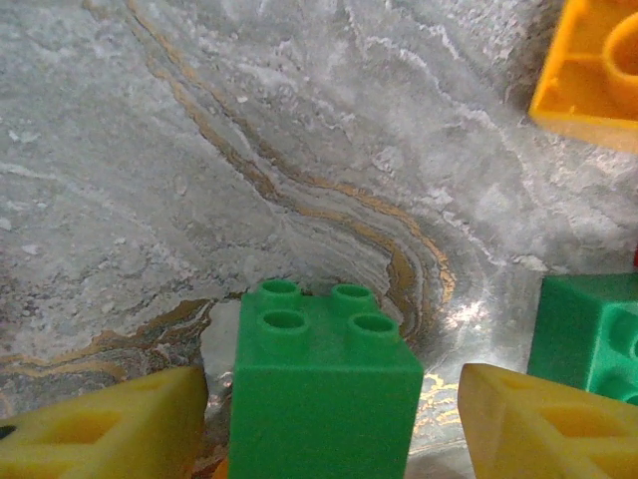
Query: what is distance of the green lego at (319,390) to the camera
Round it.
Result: I'd estimate 6cm.
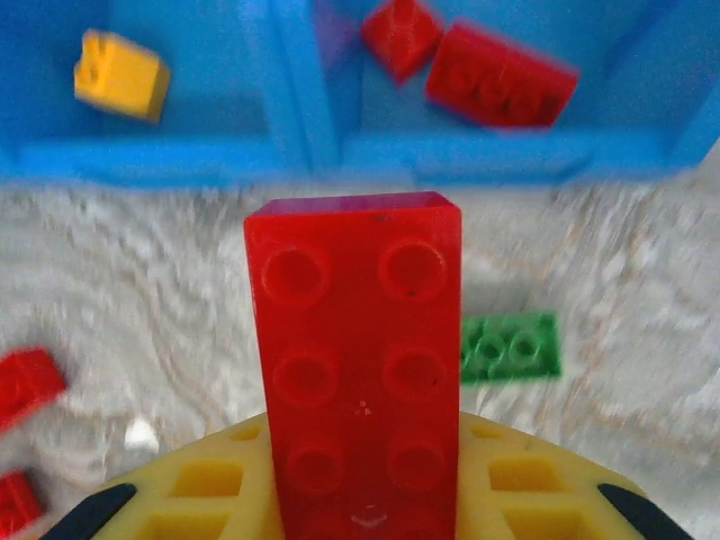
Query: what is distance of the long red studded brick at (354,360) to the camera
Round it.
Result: I'd estimate 6cm.
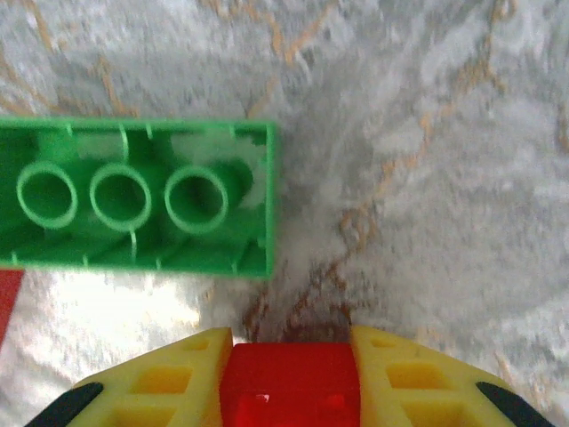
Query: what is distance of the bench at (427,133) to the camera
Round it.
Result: I'd estimate 8cm.
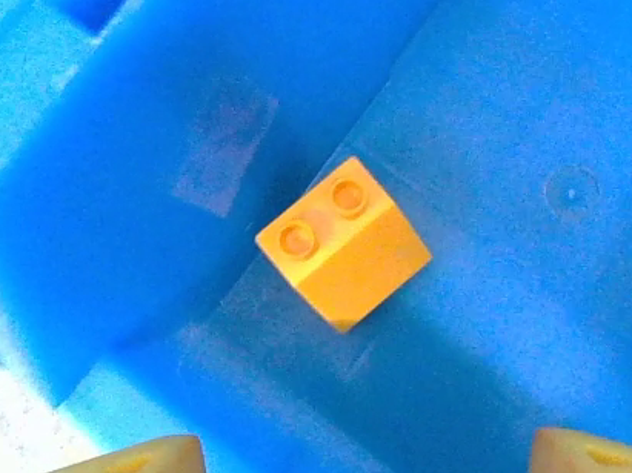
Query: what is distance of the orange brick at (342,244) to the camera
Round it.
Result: I'd estimate 14cm.
